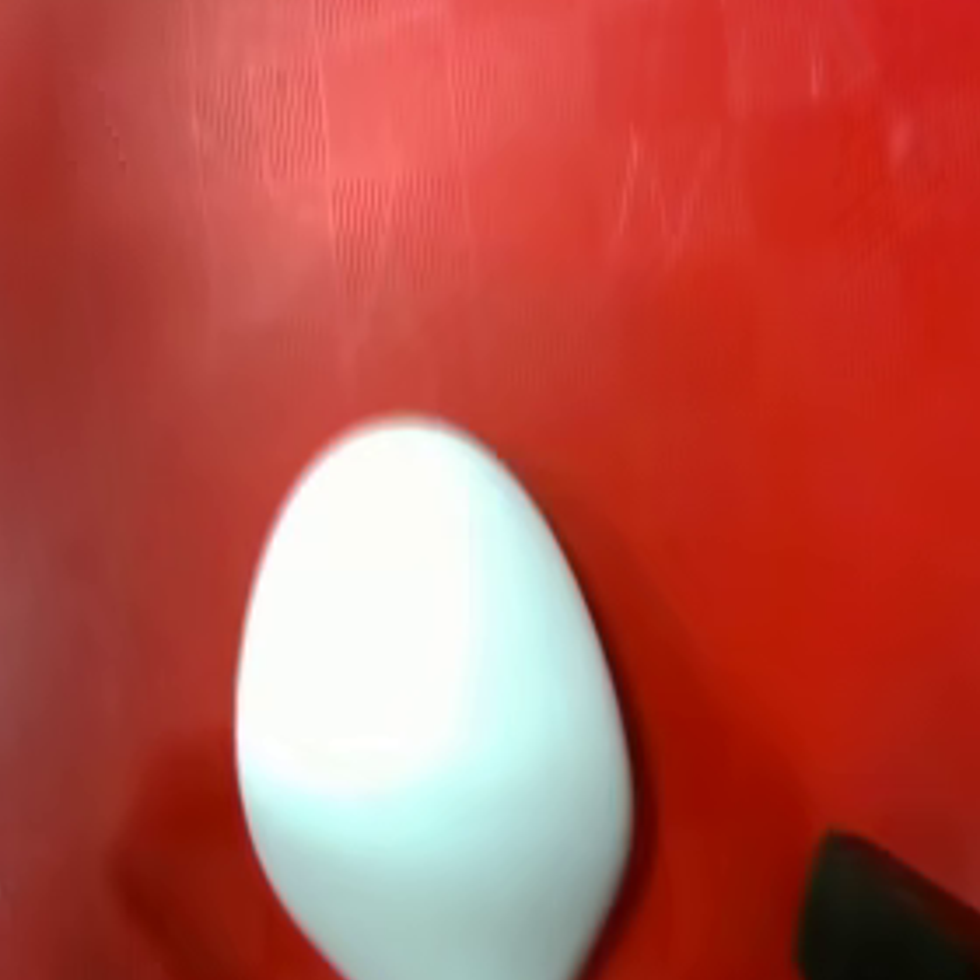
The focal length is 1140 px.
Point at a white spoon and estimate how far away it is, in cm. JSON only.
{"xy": [435, 785], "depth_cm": 9.8}
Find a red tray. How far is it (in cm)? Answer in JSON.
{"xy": [894, 187], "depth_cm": 10.2}
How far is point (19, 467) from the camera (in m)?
0.115
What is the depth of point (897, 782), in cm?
10.0
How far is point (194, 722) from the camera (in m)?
0.111
